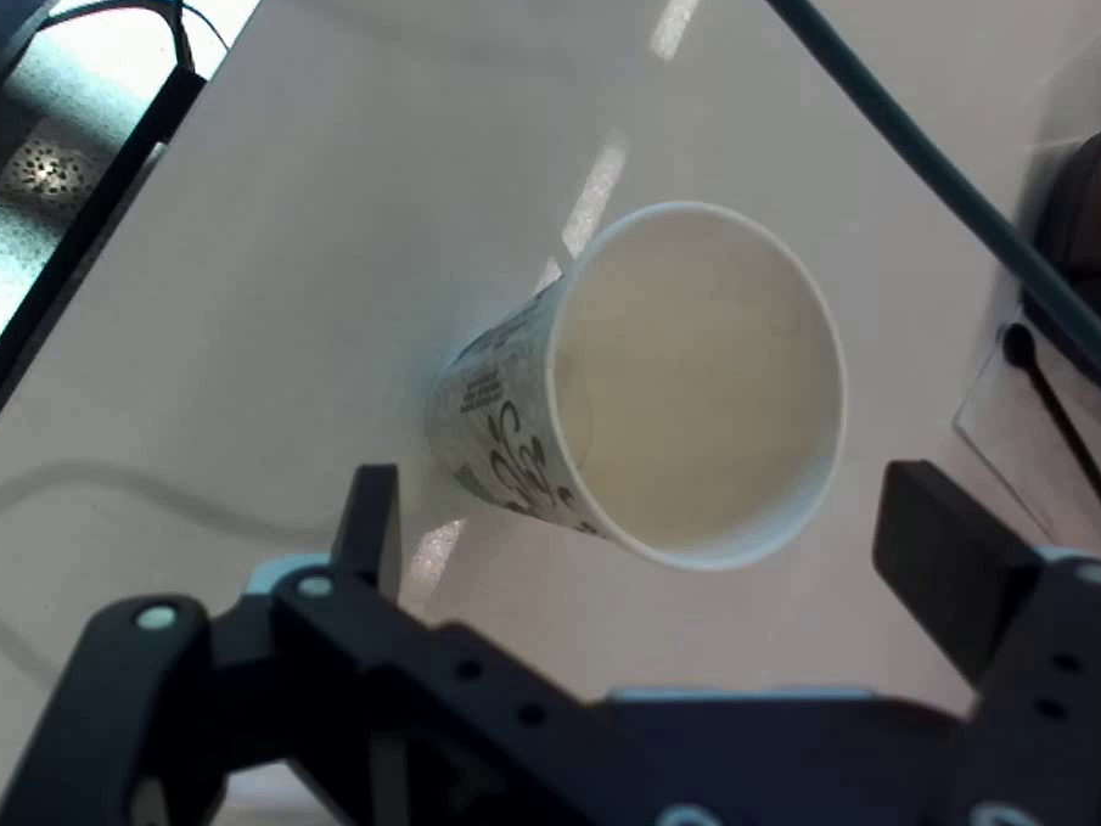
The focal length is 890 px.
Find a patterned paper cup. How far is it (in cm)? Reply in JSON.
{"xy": [664, 382], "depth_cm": 27.5}
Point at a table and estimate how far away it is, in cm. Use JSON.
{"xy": [274, 315], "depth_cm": 28.9}
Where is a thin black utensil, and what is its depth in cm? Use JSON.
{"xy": [1079, 444], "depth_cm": 43.6}
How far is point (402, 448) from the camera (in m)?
0.301
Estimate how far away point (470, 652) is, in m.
0.094
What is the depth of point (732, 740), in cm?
9.0
